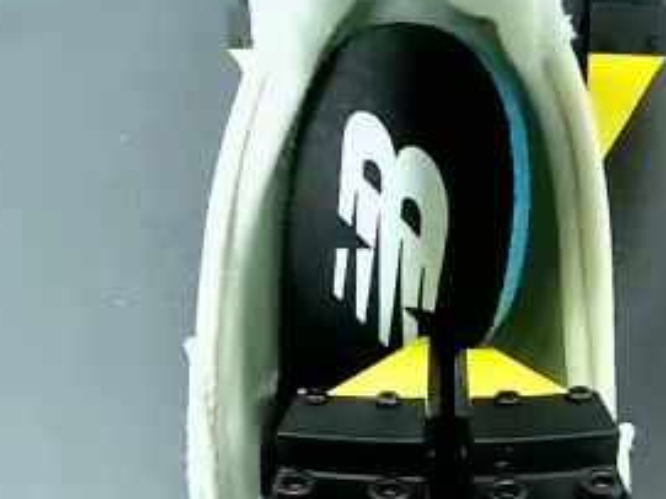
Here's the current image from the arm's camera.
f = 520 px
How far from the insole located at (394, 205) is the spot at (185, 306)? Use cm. 11.6 cm
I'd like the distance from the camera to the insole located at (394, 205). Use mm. 114 mm
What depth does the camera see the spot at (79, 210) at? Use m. 0.212 m
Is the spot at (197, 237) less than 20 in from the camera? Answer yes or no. yes
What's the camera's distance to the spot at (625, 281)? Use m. 0.152 m
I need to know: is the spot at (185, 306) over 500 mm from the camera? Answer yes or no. no
